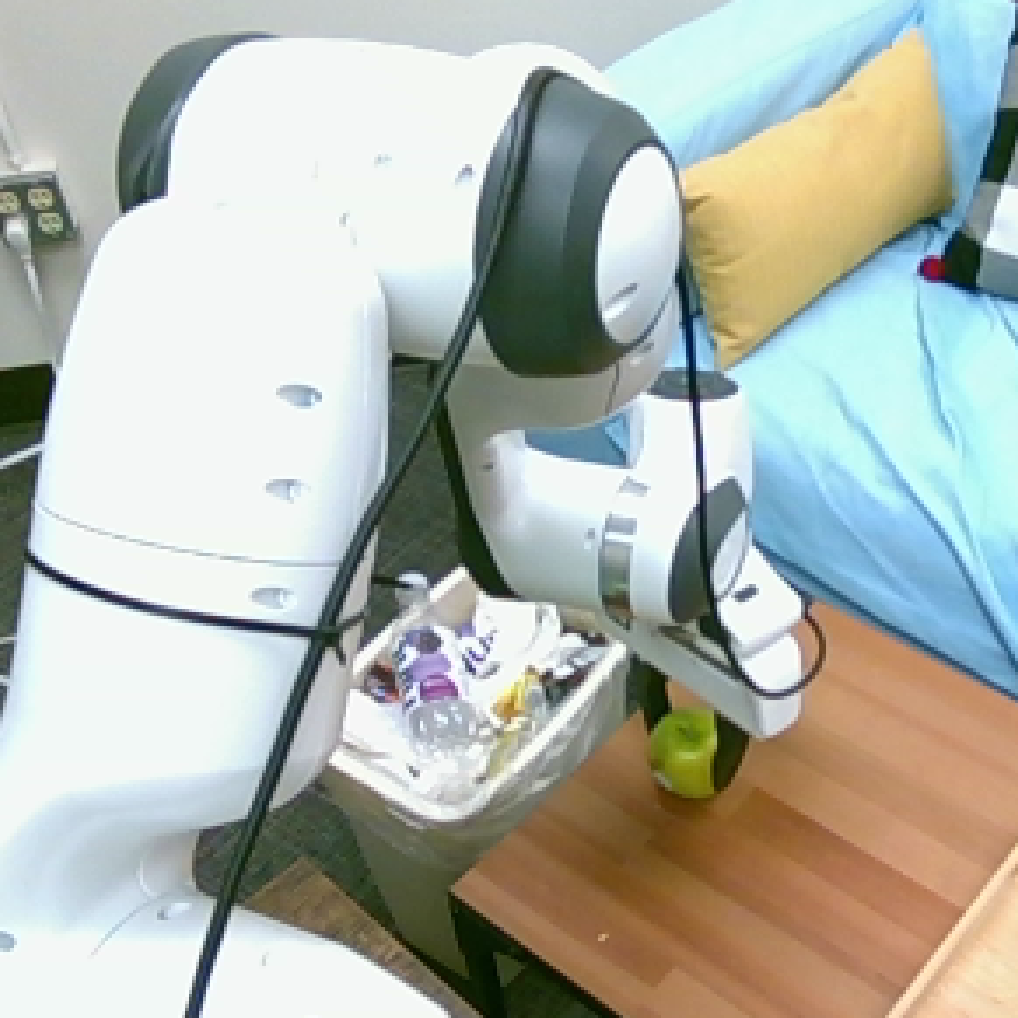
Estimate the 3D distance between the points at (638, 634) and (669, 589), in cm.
22.3
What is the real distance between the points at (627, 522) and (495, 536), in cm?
8.5
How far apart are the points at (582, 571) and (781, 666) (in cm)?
18.6
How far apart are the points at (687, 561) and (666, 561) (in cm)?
1.3
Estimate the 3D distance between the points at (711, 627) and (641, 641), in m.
0.123
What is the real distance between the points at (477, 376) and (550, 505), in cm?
16.0
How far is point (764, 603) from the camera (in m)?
0.974
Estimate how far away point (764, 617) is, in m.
0.966
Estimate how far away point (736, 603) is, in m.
0.970
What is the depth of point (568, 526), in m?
0.867
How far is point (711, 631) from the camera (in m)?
0.972
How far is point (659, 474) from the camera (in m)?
0.873
